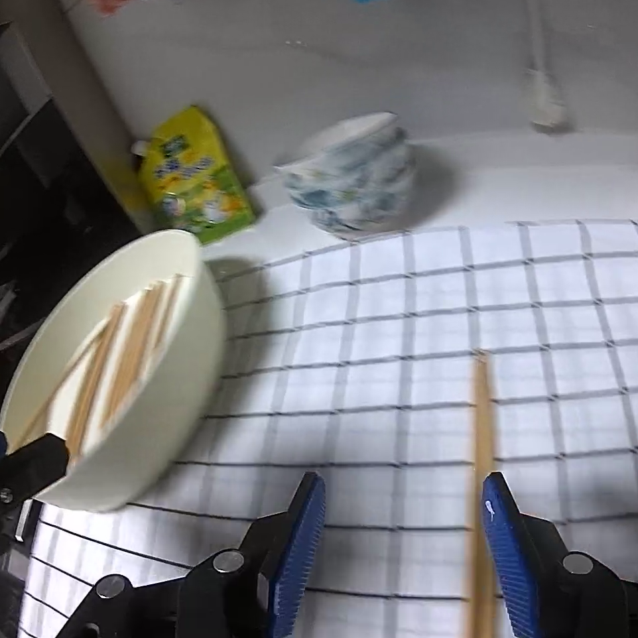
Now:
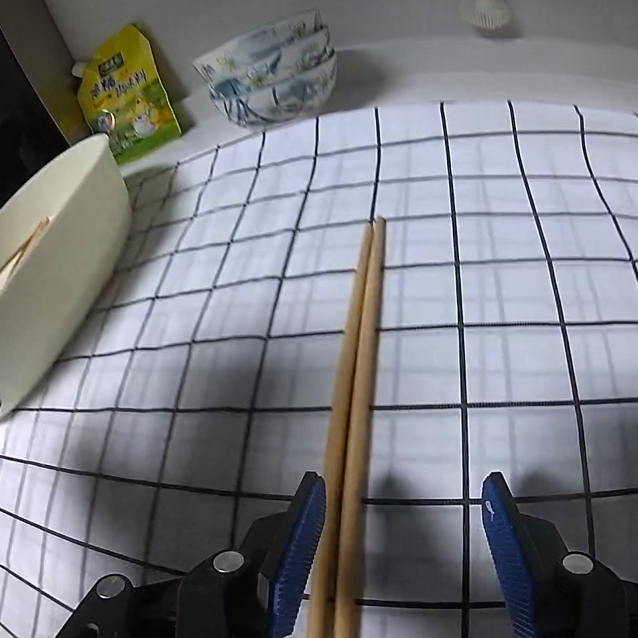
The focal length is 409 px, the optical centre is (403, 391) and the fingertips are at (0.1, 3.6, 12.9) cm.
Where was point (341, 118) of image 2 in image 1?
[431, 237]
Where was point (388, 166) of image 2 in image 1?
[479, 291]
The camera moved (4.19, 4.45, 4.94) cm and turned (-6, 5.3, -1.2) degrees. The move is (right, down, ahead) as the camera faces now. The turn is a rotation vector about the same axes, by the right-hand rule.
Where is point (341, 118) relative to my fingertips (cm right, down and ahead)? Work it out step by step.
In image 1: (431, 237)
Lens distortion: too large to triangulate
Depth by eye: about 24.8 cm
Right of the camera: about -4.5 cm
Down from the camera: about -20.0 cm
From the fingertips = (right, down, depth) - fingertips = (-4.5, -20.0, 24.8) - (0.1, 3.6, 12.9) = (-4.6, -23.6, 11.9) cm
Between the fingers? no
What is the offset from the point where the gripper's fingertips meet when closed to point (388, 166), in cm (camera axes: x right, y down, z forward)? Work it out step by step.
In image 1: (479, 291)
Lens distortion: too large to triangulate
Depth by eye: about 24.3 cm
Right of the camera: about -0.9 cm
Down from the camera: about -15.0 cm
From the fingertips = (right, down, depth) - fingertips = (-0.9, -15.0, 24.3) - (0.1, 3.6, 12.9) = (-1.0, -18.6, 11.4) cm
Between the fingers? no
